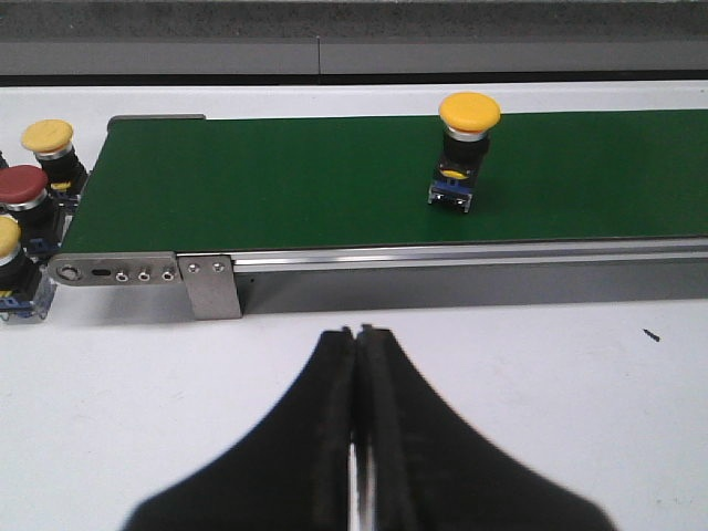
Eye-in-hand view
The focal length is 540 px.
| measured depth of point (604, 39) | 23.5 in |
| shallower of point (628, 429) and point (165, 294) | Point (628, 429) |
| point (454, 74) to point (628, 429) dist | 16.6 in |
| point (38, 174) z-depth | 15.4 in |
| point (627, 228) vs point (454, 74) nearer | Point (627, 228) |
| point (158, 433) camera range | 13.4 in |
